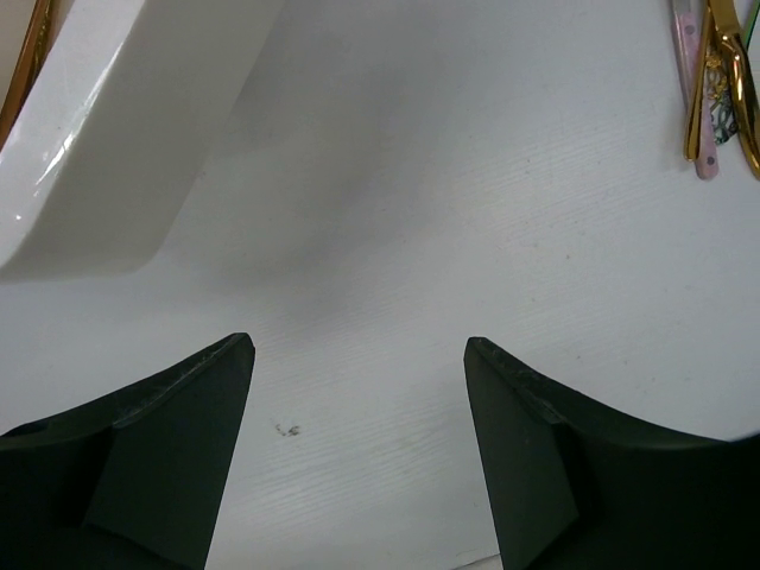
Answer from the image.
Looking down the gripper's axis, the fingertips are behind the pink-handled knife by 265mm.
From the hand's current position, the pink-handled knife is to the right.
